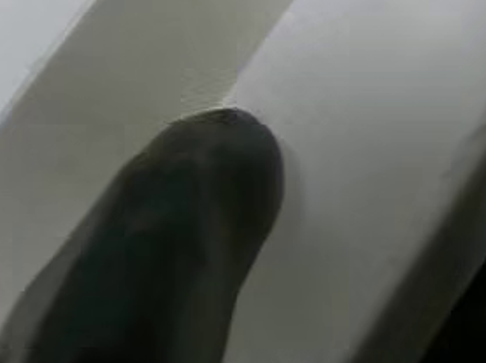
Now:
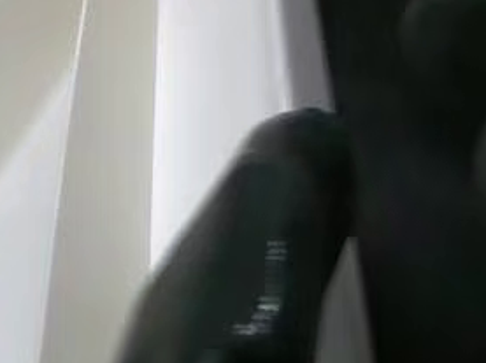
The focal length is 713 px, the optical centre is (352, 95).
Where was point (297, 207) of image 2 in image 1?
on the gripper
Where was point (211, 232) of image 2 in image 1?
on the gripper
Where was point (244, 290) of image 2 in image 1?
on the gripper
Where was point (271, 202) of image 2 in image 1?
on the gripper
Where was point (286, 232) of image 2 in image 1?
on the gripper
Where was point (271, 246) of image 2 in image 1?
on the gripper
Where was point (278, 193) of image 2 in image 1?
on the gripper
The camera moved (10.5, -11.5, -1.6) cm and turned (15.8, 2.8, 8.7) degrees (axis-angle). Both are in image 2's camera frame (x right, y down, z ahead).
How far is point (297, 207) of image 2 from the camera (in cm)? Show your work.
Match in image 1: it moves with the camera, so can't triangulate
Estimated depth ~ 7.0 cm
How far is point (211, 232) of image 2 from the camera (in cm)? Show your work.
Match in image 1: it moves with the camera, so can't triangulate
Estimated depth ~ 6.7 cm
